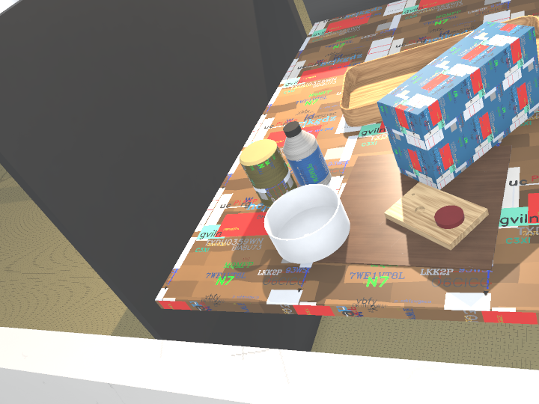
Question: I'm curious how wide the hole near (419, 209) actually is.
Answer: ~0.6 inches

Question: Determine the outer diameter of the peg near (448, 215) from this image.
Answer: ~1.6 inches

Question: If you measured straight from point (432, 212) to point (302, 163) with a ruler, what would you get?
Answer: ~9.8 inches

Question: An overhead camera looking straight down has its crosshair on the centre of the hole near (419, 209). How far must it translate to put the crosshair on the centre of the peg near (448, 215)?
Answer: ~2.1 inches

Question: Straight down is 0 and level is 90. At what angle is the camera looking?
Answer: ~55°

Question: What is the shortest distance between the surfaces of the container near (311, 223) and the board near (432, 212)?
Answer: ~2.3 inches

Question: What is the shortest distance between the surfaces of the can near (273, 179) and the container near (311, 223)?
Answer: ~1.9 inches

